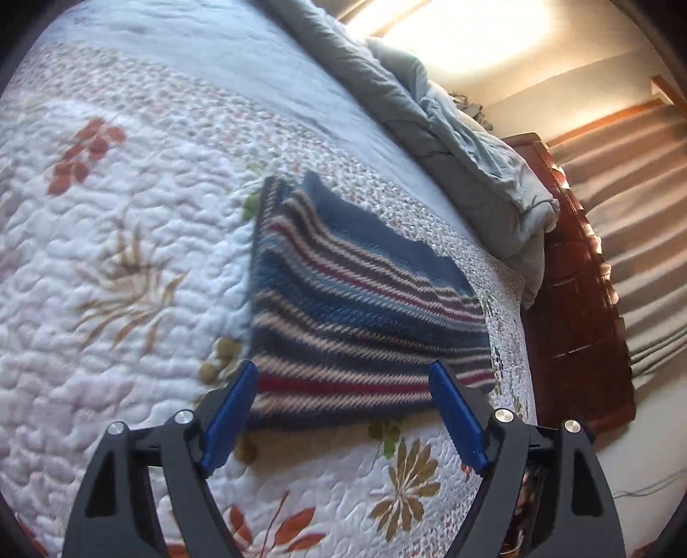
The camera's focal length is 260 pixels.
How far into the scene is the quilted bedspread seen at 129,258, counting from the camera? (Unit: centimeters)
About 14.0 cm
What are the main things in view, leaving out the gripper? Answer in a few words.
Striped knit fabric, quilted bedspread, rumpled duvet, wooden headboard, curtain
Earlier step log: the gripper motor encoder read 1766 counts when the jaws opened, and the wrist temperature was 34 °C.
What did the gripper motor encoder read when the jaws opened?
The gripper motor encoder read 1766 counts.
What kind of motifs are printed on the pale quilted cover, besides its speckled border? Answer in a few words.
Leaves and plant sprigs
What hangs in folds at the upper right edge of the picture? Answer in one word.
Curtain
